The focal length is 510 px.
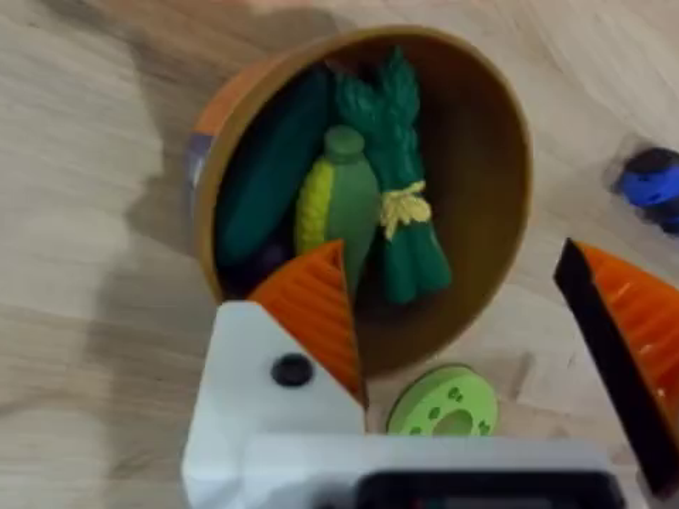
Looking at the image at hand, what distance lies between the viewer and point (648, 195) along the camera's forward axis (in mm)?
383

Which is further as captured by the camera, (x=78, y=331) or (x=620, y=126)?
(x=620, y=126)

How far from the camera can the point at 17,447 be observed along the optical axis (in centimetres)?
25.4

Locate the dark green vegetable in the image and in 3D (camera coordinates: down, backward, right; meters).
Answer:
(272, 161), at (-0.034, -0.190, -0.025)

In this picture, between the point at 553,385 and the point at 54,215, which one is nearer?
the point at 54,215

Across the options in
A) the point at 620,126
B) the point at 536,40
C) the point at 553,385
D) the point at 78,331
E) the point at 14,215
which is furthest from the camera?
the point at 553,385

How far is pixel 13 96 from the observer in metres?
0.214

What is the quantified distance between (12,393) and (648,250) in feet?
1.582

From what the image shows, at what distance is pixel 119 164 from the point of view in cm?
24.1

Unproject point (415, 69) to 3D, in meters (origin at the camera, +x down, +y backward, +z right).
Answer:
(-0.080, -0.224, 0.033)

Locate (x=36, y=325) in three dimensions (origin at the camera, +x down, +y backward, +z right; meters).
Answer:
(0.034, -0.242, -0.144)

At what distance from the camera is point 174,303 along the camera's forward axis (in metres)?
0.272

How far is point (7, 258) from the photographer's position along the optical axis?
0.752 ft

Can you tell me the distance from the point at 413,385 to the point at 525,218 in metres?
0.178

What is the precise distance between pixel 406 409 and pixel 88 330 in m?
0.211

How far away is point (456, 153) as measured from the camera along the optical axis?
0.802 feet

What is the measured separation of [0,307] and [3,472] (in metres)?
0.089

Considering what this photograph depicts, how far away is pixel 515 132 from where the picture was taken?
21.5 centimetres
